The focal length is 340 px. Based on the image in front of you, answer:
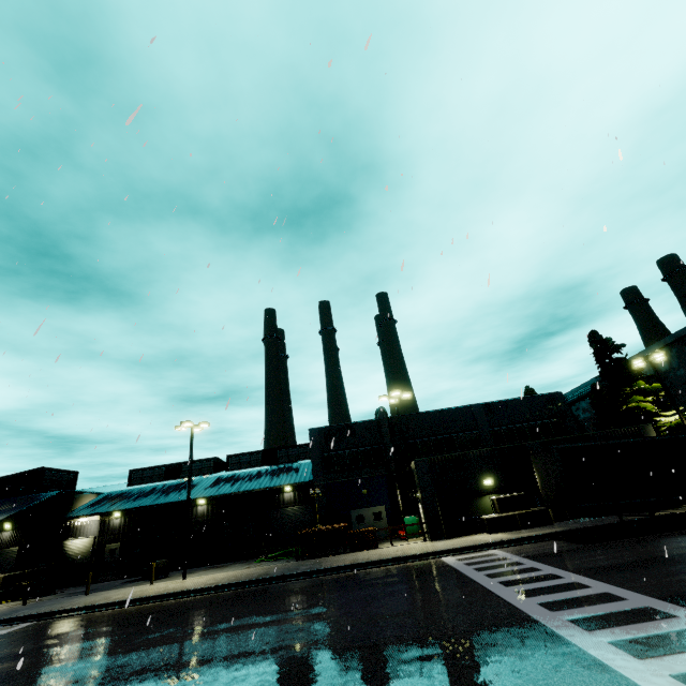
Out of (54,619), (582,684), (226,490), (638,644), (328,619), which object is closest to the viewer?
(582,684)

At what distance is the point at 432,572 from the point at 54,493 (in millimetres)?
36089

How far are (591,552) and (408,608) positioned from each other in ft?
28.1

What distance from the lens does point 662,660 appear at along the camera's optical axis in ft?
17.8

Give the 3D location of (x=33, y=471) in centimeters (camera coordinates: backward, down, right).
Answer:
(-3447, 1287, -3108)

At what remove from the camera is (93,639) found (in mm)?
11977

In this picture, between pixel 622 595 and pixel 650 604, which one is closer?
pixel 650 604

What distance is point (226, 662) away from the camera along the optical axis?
8062mm

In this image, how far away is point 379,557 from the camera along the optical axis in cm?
1844

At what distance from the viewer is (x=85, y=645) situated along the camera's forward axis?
11336 mm

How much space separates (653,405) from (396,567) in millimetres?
25991

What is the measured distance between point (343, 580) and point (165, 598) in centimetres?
945

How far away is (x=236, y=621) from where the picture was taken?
11508 millimetres

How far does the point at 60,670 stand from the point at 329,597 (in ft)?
26.2

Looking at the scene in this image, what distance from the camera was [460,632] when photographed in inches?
304

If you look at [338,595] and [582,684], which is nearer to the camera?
[582,684]

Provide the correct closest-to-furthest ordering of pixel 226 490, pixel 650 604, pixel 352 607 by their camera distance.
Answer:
pixel 650 604 → pixel 352 607 → pixel 226 490

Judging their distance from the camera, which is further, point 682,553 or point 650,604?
point 682,553

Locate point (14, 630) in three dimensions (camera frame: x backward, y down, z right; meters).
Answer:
(-15.54, 13.04, -14.88)

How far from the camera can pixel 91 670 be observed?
352 inches

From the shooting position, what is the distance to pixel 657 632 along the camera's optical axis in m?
6.35

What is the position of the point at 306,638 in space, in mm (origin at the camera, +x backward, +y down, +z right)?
(-8883, 7648, -958)

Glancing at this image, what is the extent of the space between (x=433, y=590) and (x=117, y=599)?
17.0 metres
